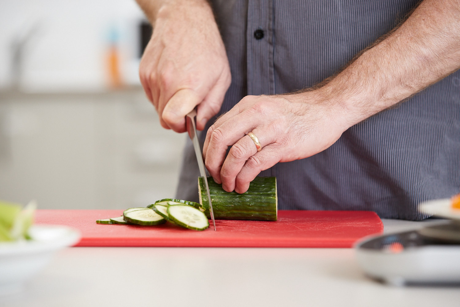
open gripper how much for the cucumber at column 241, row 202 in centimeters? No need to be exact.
5 centimetres.
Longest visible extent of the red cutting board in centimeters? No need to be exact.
33 centimetres.
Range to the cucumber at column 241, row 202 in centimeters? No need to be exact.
73 centimetres.
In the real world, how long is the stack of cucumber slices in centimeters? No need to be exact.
11 centimetres.
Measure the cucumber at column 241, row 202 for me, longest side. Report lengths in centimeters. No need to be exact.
8 centimetres.
